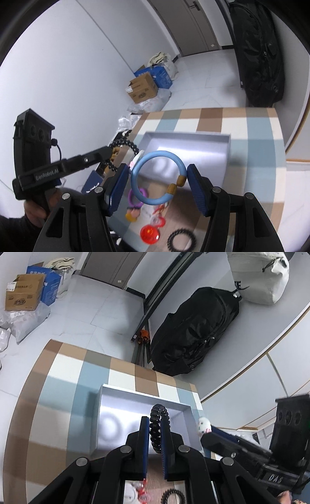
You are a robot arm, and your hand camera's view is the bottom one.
> Tell me the distance from the viewpoint to the silver box seen at 117,391. Report lengths in cm.
approx. 21.5 cm
> How far away from the viewer does point 157,466 sit? Report lengths in cm.
approx. 22.3 cm
> Is point 224,346 located more distant from the camera compared to point 157,430?
yes
> Distance of the silver box seen at 117,391 relative to point 224,346? Report lengths in cm.
approx. 46.7 cm
> Distance between point 60,365 and point 121,350 please
Report lengths in cm.
approx. 83.0 cm
> Less than 20 cm from the camera: is that where point 172,440 is?
yes
